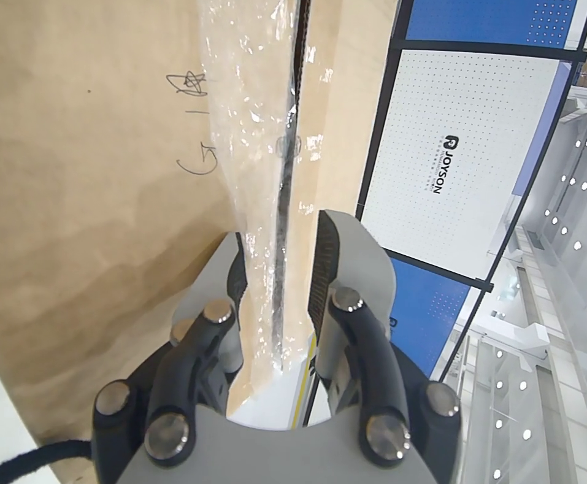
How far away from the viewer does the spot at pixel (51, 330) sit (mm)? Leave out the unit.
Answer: 87
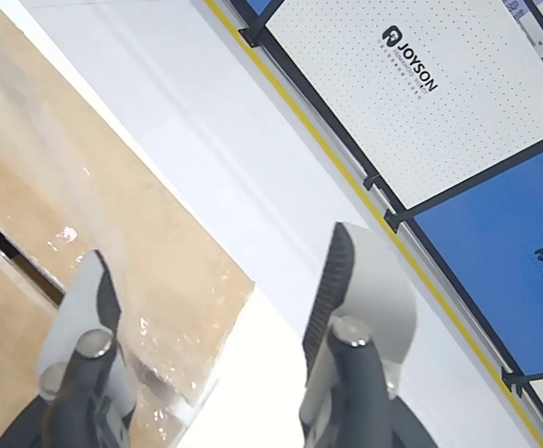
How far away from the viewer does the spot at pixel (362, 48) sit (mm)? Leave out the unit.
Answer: 1997
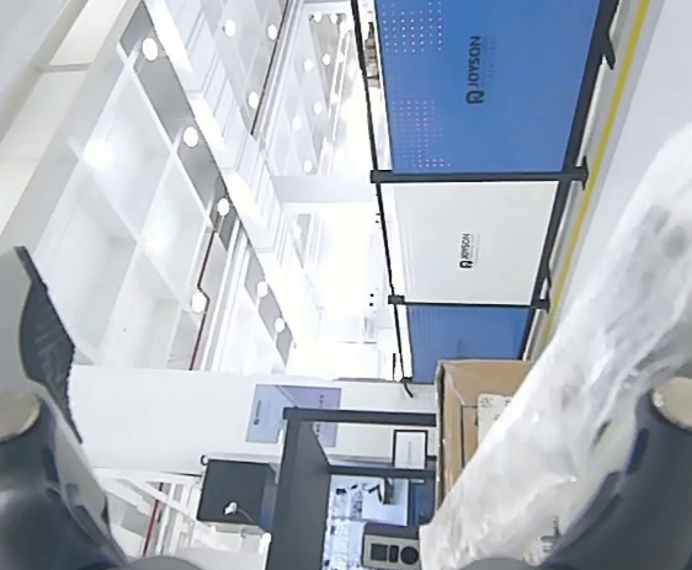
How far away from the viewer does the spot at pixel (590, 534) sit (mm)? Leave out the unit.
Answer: 70
